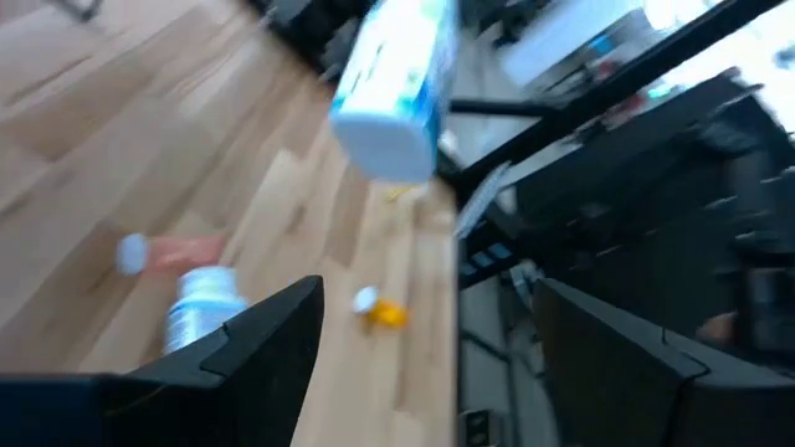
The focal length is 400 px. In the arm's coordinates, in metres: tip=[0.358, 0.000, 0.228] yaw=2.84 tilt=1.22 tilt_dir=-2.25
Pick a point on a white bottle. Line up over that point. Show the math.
White bottle: at (208, 304)
Spot straight below the gripper: below the image
Gap right in the image ~ 0.001 m
Gap up in the image ~ 0.084 m
Image right, in the arm's axes = (cos(yaw), sin(yaw)) = (cos(2.84), sin(2.84)) = (-0.955, 0.297)
Image up, in the arm's axes = (-sin(yaw), cos(yaw)) = (-0.297, -0.955)
Move = gap right * image right + gap up * image up = 0.001 * (-0.955, 0.297) + 0.084 * (-0.297, -0.955) = (-0.026, -0.080) m
New position = tip + move = (0.358, 0.000) + (-0.026, -0.080) = (0.332, -0.080) m
Distance to move = sqrt((-0.026)**2 + (-0.080)**2) = 0.084 m
Lined up before the move (within 0.02 m)? 0.084 >= 0.02, so no
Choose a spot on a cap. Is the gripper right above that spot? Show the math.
Cap: at (133, 246)
Spot straight below the gripper: below the image
Gap right in the image ~ -0.055 m
Gap up in the image ~ 0.116 m
Image right, in the arm's axes = (cos(yaw), sin(yaw)) = (cos(2.84), sin(2.84)) = (-0.955, 0.297)
Image up, in the arm's axes = (-sin(yaw), cos(yaw)) = (-0.297, -0.955)
Move = gap right * image right + gap up * image up = -0.055 * (-0.955, 0.297) + 0.116 * (-0.297, -0.955) = (0.018, -0.127) m
New position = tip + move = (0.358, 0.000) + (0.018, -0.127) = (0.376, -0.127) m
Distance to move = sqrt(0.018**2 + (-0.127)**2) = 0.128 m
Lined up (within 0.02 m)? 0.128 >= 0.02, so no
